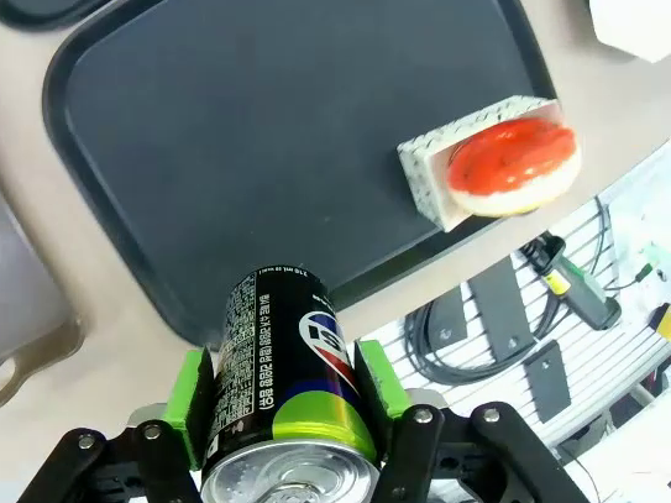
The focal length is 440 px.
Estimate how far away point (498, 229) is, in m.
0.336
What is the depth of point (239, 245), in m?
0.323
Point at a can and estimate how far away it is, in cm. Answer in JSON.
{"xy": [291, 451], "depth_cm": 9.4}
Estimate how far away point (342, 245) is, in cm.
33.0
